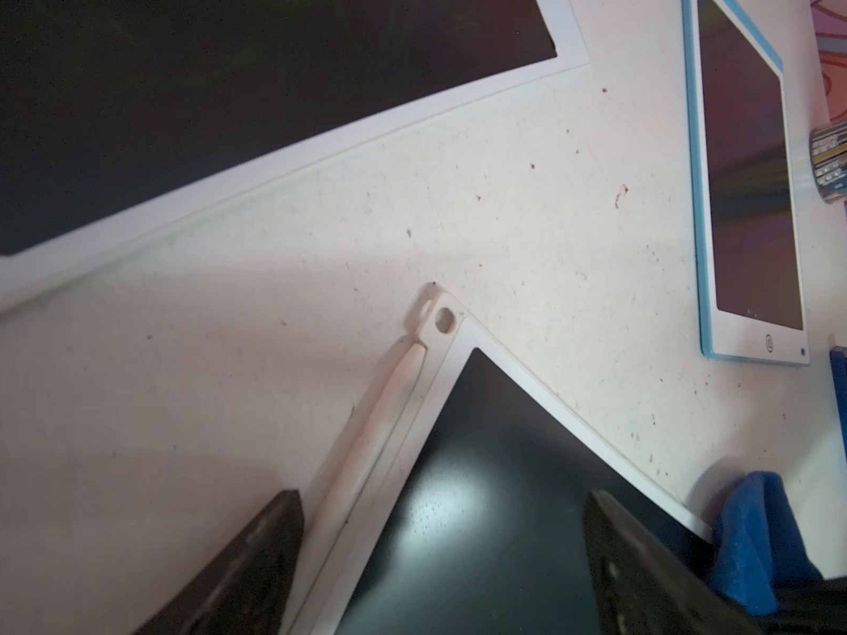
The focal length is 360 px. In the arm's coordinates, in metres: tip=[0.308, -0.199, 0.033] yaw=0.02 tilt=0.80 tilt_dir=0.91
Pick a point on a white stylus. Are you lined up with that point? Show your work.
White stylus: pixel (370, 429)
Spot straight below the gripper: (403, 489)
Gap right in the picture: about -0.011 m
Gap up in the picture: about 0.018 m
Picture right, in the arm's axes = (cos(yaw), sin(yaw)) = (cos(0.02), sin(0.02)) = (1.000, 0.020)
Picture up, in the arm's axes = (-sin(yaw), cos(yaw)) = (-0.020, 1.000)
Move = gap right * picture right + gap up * picture up = -0.011 * (1.000, 0.020) + 0.018 * (-0.020, 1.000) = (-0.011, 0.018) m
Goal = tip + move = (0.308, -0.199) + (-0.011, 0.018) = (0.297, -0.181) m
Length of the move = sqrt((-0.011)^2 + 0.018^2) = 0.021 m
Lined up (within 0.02 m)? 0.021 >= 0.02, so no
